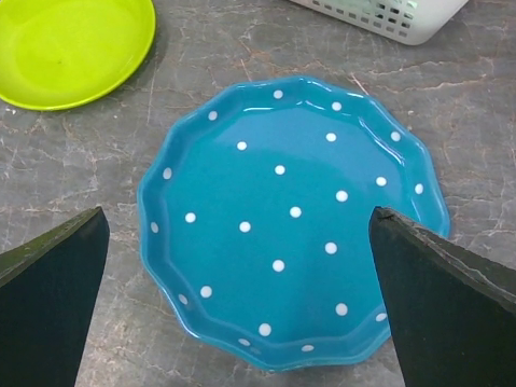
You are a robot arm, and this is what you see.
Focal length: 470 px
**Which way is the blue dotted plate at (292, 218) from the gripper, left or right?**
Right

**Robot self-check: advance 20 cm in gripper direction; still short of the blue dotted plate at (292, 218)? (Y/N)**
N

